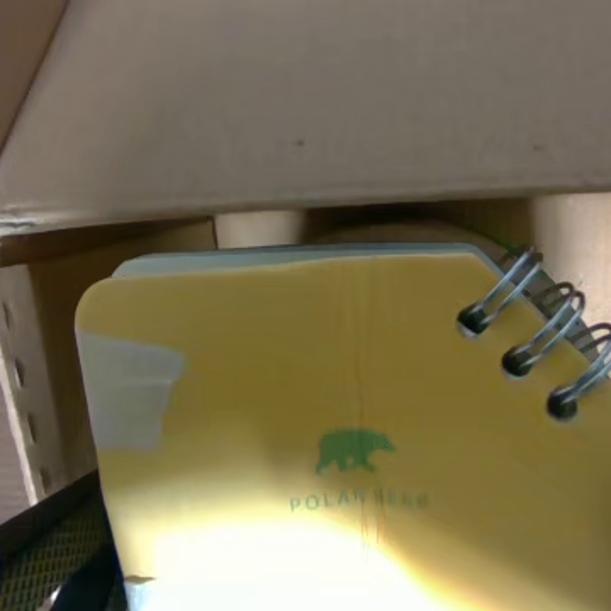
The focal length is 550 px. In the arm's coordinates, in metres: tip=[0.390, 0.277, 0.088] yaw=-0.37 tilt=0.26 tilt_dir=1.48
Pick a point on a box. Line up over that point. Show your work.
Box: pixel (111, 121)
Going straight down, the gripper lands at: (364, 505)
Gap right in the picture ≈ -0.044 m
Gap up in the picture ≈ 0.064 m
Picture right, in the arm's axes = (cos(yaw), sin(yaw)) = (cos(-0.37), sin(-0.37)) = (0.932, -0.362)
Picture up, in the arm's axes = (-sin(yaw), cos(yaw)) = (0.362, 0.932)
Move = gap right · picture right + gap up · picture up = -0.044 · (0.932, -0.362) + 0.064 · (0.362, 0.932) = (-0.018, 0.076) m
Target = tip + move = (0.390, 0.277) + (-0.018, 0.076) = (0.372, 0.353) m
Length of the move = √((-0.018)² + 0.076²) = 0.078 m
Lined up before moving (within 0.02 m)? 0.078 ≥ 0.02, so no
